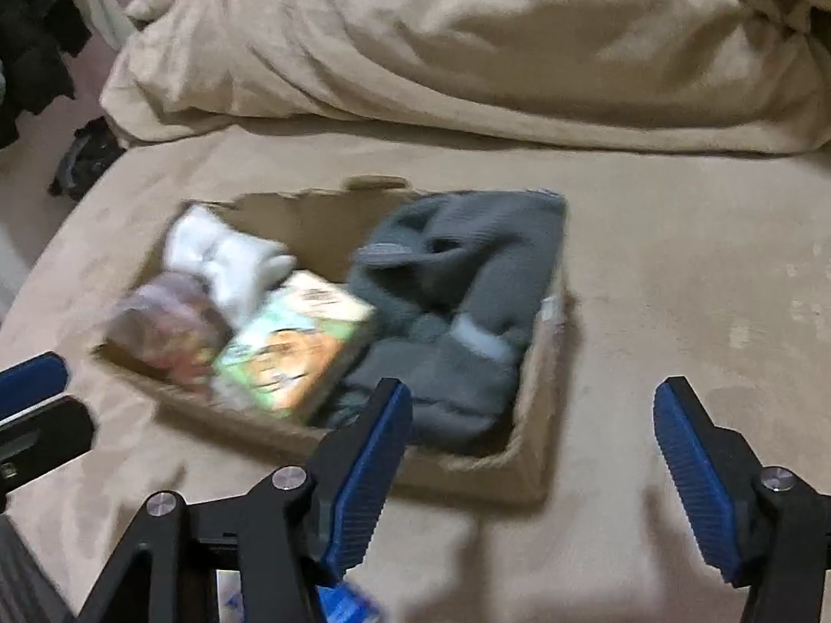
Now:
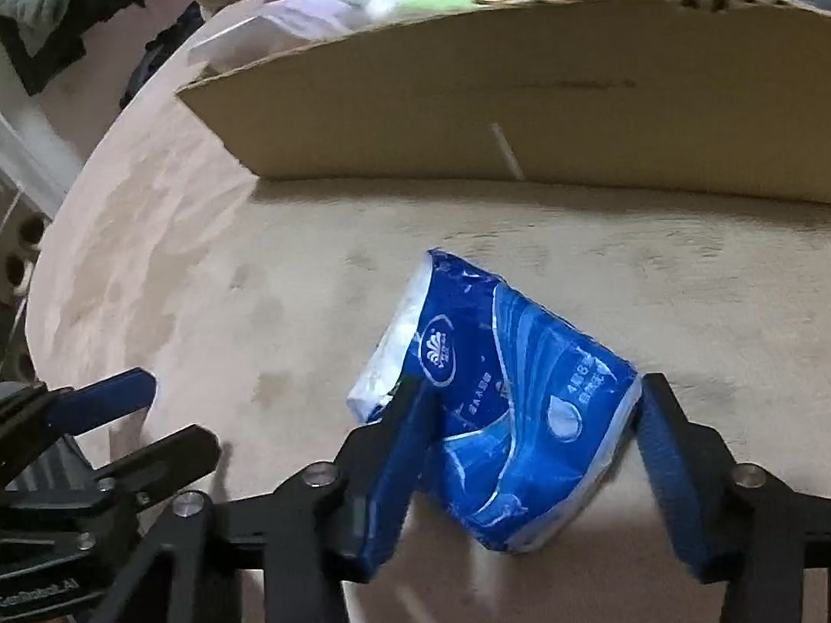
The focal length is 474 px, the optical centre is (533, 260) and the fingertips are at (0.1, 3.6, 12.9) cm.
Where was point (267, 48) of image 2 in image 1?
[140, 336]
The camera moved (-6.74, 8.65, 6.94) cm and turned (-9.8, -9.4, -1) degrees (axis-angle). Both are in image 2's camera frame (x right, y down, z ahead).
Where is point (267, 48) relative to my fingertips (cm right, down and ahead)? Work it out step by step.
Match in image 1: (140, 336)
Lens distortion: too large to triangulate
Depth: about 15.9 cm
Right of the camera: about -11.0 cm
Down from the camera: about -8.8 cm
From the fingertips = (right, down, depth) - fingertips = (-11.0, -8.8, 15.9) - (0.1, 3.6, 12.9) = (-11.1, -12.4, 3.0) cm
Between the fingers? no
